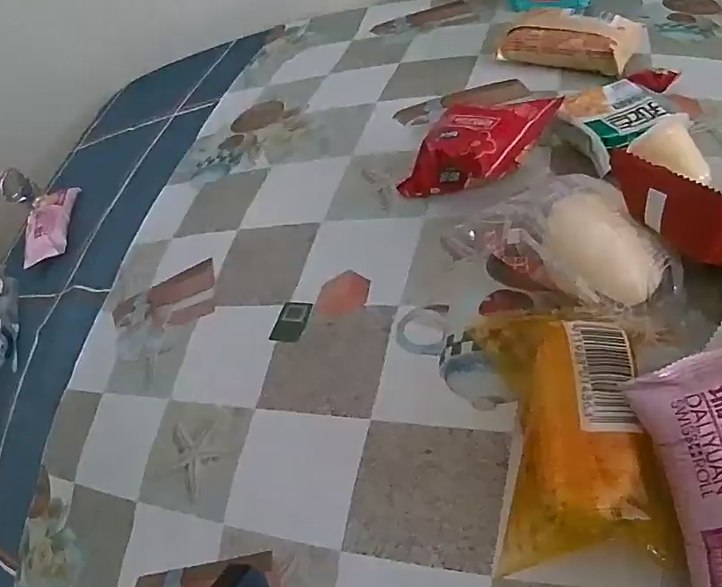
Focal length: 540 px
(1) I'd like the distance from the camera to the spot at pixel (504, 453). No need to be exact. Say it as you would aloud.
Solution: Eight inches
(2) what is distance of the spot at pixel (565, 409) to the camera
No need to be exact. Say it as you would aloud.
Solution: Seven inches
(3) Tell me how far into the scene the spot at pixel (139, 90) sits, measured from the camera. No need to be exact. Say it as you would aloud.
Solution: Twenty-six inches
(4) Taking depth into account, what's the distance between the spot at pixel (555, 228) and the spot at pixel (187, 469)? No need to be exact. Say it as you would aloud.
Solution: Eight inches
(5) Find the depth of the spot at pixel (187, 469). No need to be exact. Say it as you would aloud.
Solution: Eleven inches
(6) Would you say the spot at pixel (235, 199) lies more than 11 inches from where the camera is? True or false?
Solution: True
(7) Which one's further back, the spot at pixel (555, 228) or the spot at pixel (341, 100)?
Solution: The spot at pixel (341, 100)
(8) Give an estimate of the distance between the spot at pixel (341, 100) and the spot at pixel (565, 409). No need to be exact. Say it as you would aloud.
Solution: Thirteen inches
